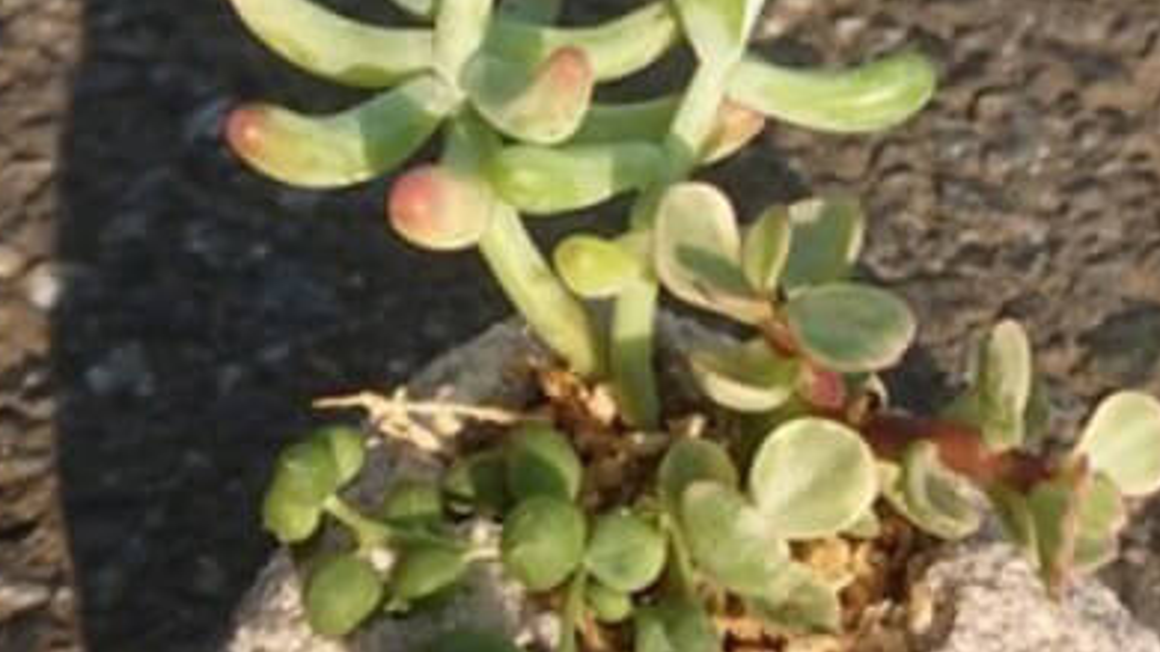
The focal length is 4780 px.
Depth estimate for the fleshy green leaf seen at x=340, y=135, please. Round it. Answer: Roughly 41 centimeters
What distance separates pixel x=831, y=495 from the camera? Round it. Answer: Roughly 40 centimeters
Determine whether pixel x=813, y=501 is located at a distance greater than 30 centimeters from the camera. Answer: Yes
